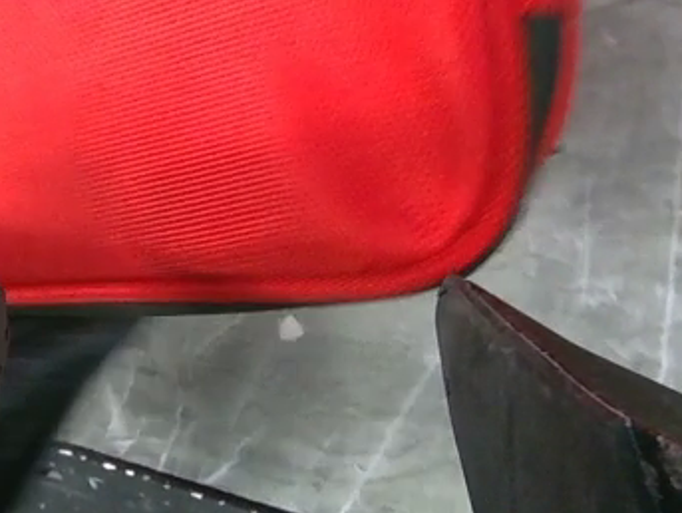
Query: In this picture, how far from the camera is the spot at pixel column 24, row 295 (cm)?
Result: 20.3 cm
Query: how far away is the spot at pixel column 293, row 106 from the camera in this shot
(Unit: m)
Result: 0.176 m
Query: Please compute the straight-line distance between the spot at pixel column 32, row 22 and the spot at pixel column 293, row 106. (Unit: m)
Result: 0.068 m
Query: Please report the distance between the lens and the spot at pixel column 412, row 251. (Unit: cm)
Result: 19.6 cm
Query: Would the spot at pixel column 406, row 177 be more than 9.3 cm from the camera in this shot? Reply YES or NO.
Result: YES
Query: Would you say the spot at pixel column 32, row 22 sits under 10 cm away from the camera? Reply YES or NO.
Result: NO
